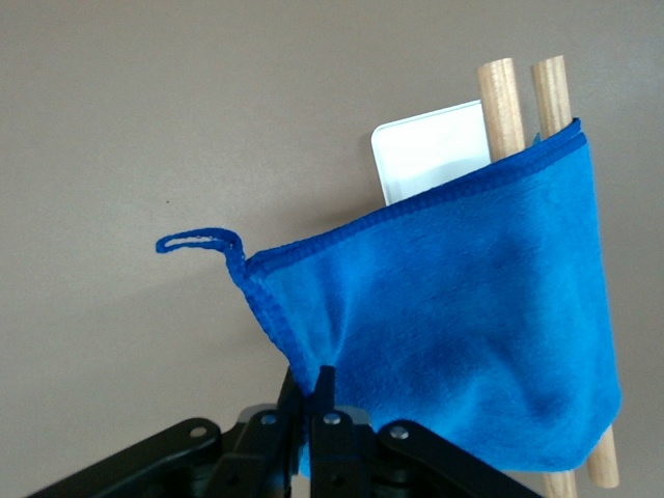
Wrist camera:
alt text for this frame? A black gripper at a blue cloth draped over two wooden rods and a white object.
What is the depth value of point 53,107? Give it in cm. 28.8
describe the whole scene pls A blue cloth is spread over two light wooden rods and a white, round-cornered object on a plain greyish-beige surface. The rods stick out at the top and bottom of the cloth, and a fabric loop sticks out at its left corner. Black gripper fingers come in from the bottom edge and meet at the cloth's lower left part.
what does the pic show A blue cloth with a hanging loop lies over a white item and a pair of wooden rods, with black gripper jaws at its lower left corner.
